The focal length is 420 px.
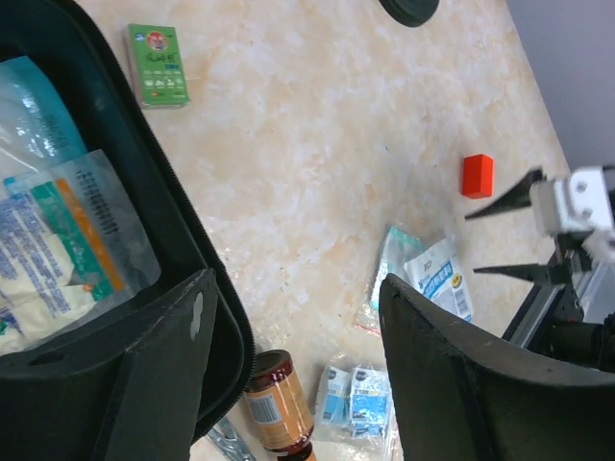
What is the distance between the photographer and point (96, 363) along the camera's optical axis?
0.068 metres

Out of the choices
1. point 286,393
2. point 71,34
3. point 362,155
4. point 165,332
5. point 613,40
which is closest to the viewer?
point 165,332

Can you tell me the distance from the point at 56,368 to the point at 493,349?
7.9cm

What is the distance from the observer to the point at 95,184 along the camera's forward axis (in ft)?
0.854

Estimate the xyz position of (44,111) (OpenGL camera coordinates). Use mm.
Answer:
(-162, 73, -249)

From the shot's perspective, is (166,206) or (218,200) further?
(218,200)

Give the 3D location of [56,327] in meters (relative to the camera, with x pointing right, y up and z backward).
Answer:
(-0.153, -0.059, -0.246)

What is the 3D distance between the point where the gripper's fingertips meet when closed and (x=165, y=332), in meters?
0.063

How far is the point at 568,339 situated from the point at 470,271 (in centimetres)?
19.2

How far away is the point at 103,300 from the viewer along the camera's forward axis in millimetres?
267

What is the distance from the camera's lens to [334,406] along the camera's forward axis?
374mm

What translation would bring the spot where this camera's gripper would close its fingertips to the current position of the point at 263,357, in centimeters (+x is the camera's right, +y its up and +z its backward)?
(-3.0, -8.3, -18.2)

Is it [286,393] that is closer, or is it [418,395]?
[418,395]

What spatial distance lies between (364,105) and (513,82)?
12.83 inches

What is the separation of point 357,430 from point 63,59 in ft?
1.236

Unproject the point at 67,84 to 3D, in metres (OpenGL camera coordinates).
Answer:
(-0.151, 0.092, -0.254)

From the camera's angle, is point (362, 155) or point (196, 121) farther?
point (362, 155)

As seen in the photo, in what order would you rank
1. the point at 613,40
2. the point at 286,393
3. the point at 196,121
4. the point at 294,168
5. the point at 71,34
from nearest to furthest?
the point at 71,34, the point at 286,393, the point at 196,121, the point at 294,168, the point at 613,40

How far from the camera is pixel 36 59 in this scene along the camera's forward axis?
249 mm

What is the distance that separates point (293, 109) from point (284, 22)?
8.3cm

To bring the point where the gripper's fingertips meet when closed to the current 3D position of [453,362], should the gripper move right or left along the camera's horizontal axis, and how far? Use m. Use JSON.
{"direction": "right", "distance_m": 0.033}

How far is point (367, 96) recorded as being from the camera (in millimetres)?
447

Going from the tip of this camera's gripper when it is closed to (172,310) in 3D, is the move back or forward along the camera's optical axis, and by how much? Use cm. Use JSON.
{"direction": "back", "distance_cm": 4.6}

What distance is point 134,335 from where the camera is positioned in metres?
0.087

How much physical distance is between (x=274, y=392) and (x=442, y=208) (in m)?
0.311

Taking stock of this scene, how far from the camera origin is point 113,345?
81 millimetres

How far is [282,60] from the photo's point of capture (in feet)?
1.264
